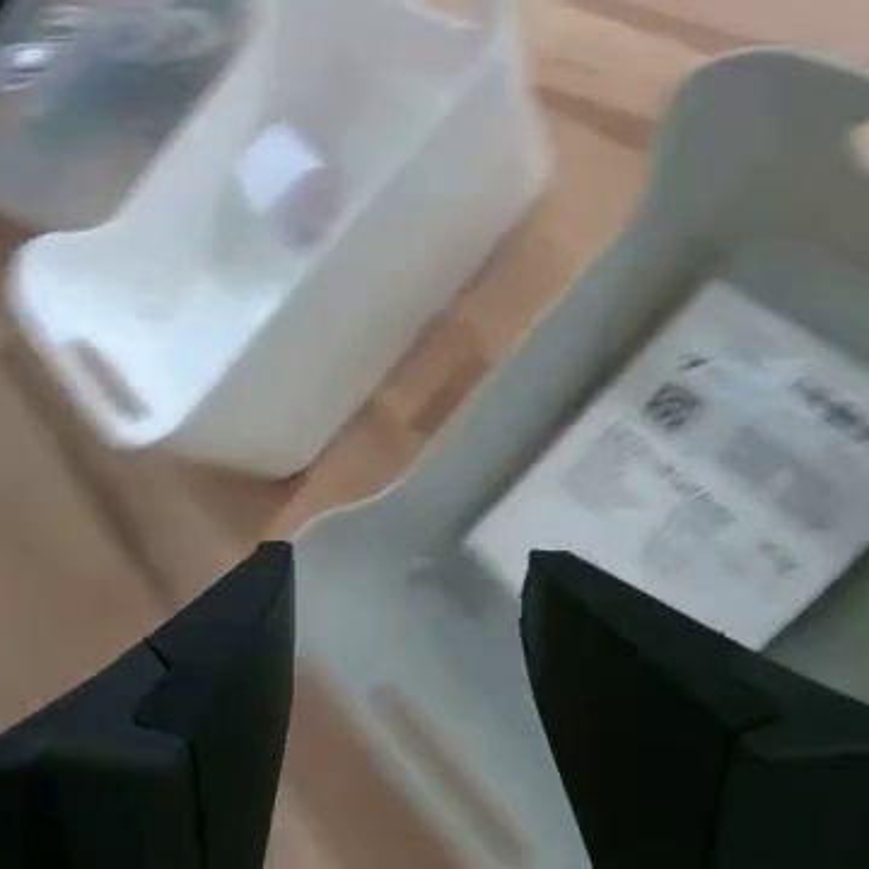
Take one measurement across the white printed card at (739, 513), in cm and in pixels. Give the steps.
True size ≈ 8.5 cm
Opposite edges: (606, 386), (823, 593)
Size in pixels = √((823 - 606)² + (593 - 386)²) = 300 px
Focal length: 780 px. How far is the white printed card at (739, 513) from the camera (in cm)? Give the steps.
Distance from the camera = focal length · true size / size in pixels = 780 · 8.5 / 300 = 22.1 cm
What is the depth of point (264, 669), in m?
0.08
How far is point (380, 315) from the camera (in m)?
0.28
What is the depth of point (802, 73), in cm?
18.9
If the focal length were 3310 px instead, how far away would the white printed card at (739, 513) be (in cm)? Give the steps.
Distance from the camera = focal length · true size / size in pixels = 3310 · 8.5 / 300 = 93.8 cm
